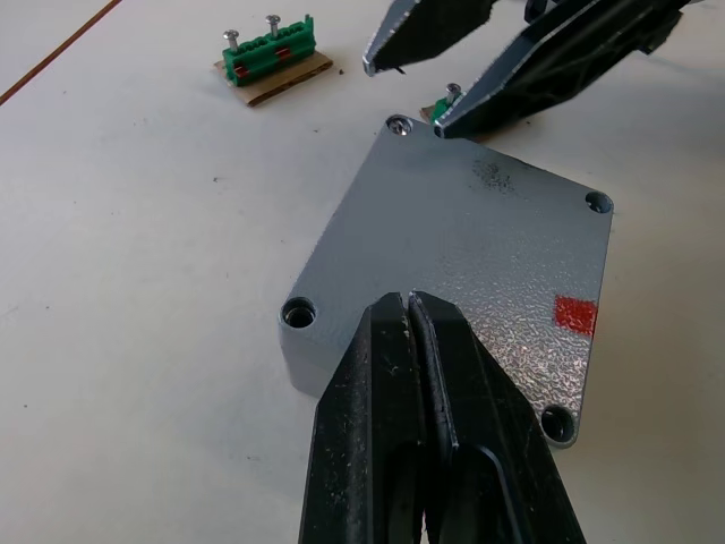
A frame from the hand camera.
depth of the point at x=503, y=283
Answer in a sentence.
Seen from the camera, the point at x=503, y=283 lies at a depth of 4.4 inches.
depth of the point at x=122, y=159
Answer in a sentence.
Seen from the camera, the point at x=122, y=159 lies at a depth of 7.1 inches.
depth of the lid located at x=459, y=265
Answer in a sentence.
Seen from the camera, the lid located at x=459, y=265 lies at a depth of 4.5 inches.
